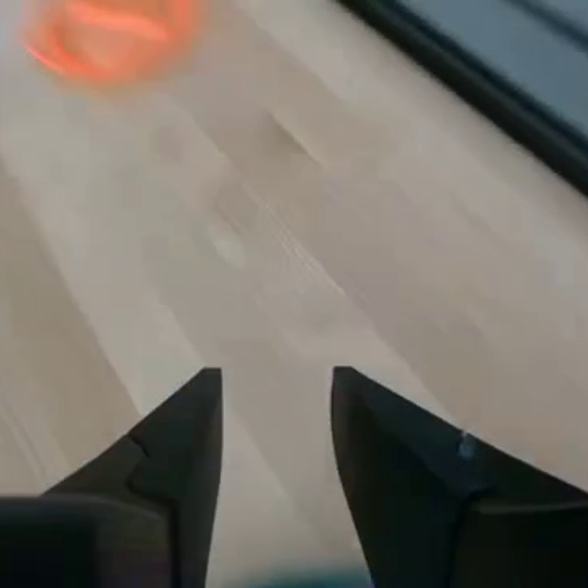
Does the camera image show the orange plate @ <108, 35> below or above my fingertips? above
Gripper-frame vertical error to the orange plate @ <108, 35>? up 107 mm
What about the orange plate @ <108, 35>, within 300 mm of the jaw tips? no
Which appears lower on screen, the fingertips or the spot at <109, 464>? the spot at <109, 464>
